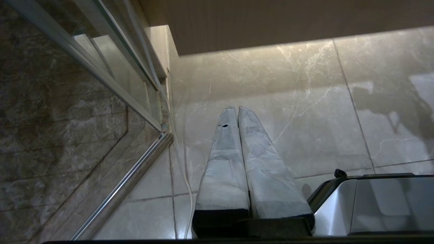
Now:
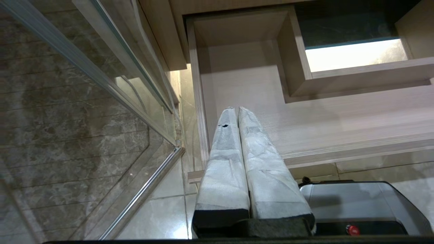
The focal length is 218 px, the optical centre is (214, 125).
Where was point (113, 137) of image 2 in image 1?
[81, 121]
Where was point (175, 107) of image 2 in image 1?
[161, 82]
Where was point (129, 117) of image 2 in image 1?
[102, 96]
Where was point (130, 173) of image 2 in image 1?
[102, 168]
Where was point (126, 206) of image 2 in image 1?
[94, 211]
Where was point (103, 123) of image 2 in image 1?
[69, 104]
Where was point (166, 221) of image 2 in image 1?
[149, 231]
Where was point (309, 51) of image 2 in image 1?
out of view
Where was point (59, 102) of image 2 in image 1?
[13, 78]
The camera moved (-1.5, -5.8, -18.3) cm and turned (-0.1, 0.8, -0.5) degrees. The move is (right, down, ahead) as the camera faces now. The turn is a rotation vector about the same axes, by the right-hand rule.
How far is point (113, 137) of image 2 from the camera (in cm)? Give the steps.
Same point in image 1: (81, 121)
Lens distortion: small
Without the rotation = (81, 121) rotated by (0.1, -0.8, 0.5) degrees = (77, 119)
Shift in x = 77 - 113 = -36 px
Pixels from centre = 77 - 214 = -137 px
Depth = (focal length * move right - pixels from centre * move ahead) / shift = (218 * (-1.5) - (-137) * (-18.3)) / (-36) = (-327 - 2507.1) / (-36) = -2834.1 / (-36) = 78.7 cm
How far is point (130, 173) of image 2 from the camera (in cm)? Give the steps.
Same point in image 1: (102, 168)
Lens distortion: small
Without the rotation = (102, 168) rotated by (0.1, -0.8, 0.5) degrees = (98, 167)
Shift in x = 98 - 130 = -32 px
Pixels from centre = 98 - 214 = -116 px
Depth = (focal length * move right - pixels from centre * move ahead) / shift = (218 * (-1.5) - (-116) * (-18.3)) / (-32) = (-327 - 2122.8) / (-32) = -2449.8 / (-32) = 76.6 cm
